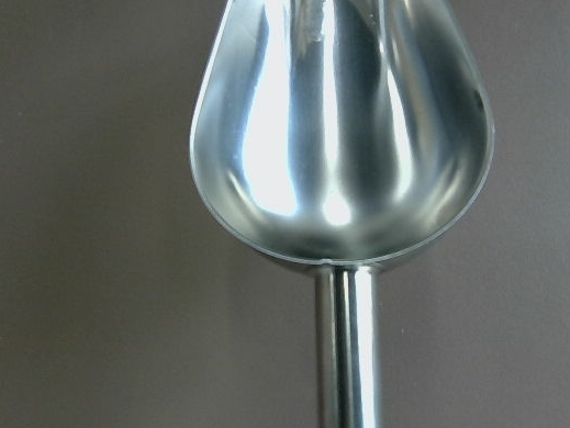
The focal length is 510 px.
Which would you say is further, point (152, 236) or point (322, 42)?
point (152, 236)

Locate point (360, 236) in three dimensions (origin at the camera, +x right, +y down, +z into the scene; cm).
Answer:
(1.9, 0.6, 12.9)

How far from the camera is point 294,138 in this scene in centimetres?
13.8

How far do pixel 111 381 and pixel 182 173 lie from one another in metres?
0.107

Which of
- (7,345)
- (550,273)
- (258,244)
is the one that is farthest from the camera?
(7,345)

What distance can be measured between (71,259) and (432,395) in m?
0.189

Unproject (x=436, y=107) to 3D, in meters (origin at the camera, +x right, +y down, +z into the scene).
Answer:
(0.042, -0.029, 0.137)

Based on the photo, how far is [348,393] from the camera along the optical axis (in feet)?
0.353

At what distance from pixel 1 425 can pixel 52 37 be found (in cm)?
20.0

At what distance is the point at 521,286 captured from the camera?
0.790ft

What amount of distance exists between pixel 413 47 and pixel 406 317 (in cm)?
14.4

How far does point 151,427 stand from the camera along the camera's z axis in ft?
0.822

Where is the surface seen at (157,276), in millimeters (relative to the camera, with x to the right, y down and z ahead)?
(-63, 31, 258)

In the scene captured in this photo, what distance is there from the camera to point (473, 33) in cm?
25.5

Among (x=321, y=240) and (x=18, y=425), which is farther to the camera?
(x=18, y=425)

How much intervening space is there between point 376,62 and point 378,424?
9.3cm

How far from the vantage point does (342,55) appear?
0.461 ft

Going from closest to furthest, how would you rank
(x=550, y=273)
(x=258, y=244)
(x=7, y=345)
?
1. (x=258, y=244)
2. (x=550, y=273)
3. (x=7, y=345)

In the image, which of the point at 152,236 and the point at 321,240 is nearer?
the point at 321,240

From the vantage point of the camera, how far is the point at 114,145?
26.7cm

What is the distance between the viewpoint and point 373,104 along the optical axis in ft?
0.449

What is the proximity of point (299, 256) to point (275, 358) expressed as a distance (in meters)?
0.134

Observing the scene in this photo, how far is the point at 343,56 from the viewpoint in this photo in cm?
14.1
